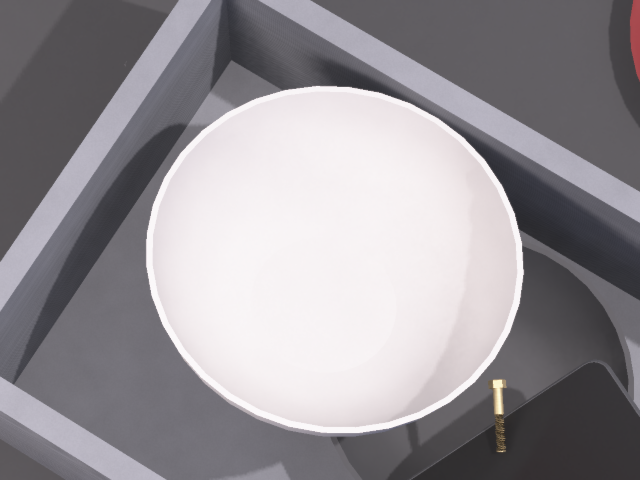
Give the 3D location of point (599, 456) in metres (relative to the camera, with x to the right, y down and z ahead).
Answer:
(0.138, 0.107, 1.156)

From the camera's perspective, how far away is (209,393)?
1255mm

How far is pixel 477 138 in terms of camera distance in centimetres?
118.8

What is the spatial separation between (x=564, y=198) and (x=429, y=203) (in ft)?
0.233

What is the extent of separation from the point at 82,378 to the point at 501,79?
0.940ft

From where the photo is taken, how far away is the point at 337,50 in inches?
46.89

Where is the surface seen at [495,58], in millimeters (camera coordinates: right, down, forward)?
(98, -102, 1312)

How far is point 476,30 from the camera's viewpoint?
51.82 inches

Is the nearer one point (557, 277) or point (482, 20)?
point (557, 277)

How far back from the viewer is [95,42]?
131.3 centimetres

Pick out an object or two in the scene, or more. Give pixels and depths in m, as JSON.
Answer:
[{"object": "bowl", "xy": [334, 260], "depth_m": 1.221}]

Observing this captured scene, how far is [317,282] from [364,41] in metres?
0.128

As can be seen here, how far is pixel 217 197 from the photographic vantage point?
120.2cm

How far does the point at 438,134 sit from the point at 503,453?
0.541ft

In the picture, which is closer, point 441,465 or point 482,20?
point 441,465

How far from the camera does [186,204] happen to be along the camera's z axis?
3.887 ft

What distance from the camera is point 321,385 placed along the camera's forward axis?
3.904 feet
